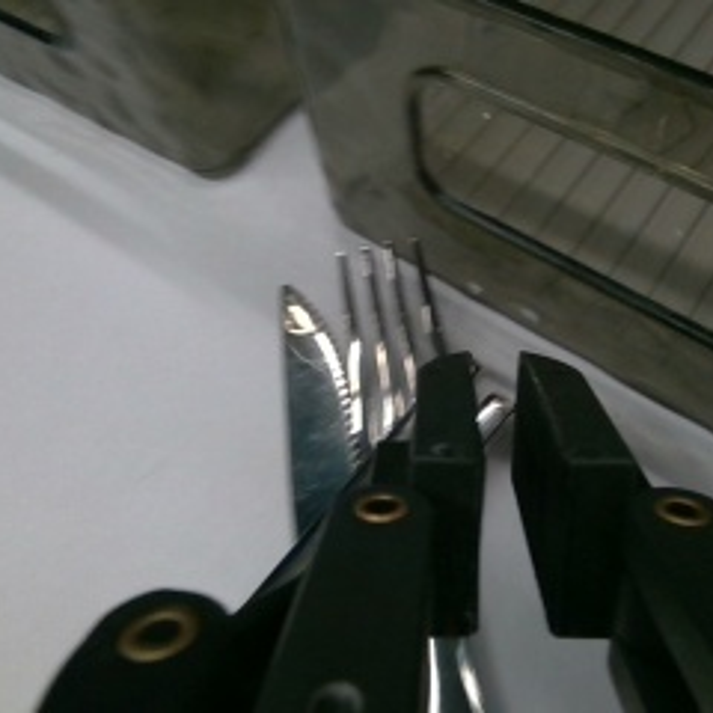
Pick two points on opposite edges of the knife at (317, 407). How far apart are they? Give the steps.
Physical span ≈ 1.4 cm
Opposite edges: (288, 410), (350, 404)
Span in the image = sqrt((350 - 288)^2 + (410 - 404)^2) = 62 px
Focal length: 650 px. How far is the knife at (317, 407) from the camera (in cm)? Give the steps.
Depth = focal length * physical span / span in the image = 650 * 1.4 / 62 = 14.7 cm
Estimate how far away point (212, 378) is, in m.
0.150
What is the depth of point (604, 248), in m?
0.158
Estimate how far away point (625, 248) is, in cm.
15.7
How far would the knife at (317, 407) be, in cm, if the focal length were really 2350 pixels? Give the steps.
Depth = focal length * physical span / span in the image = 2350 * 1.4 / 62 = 53.1 cm
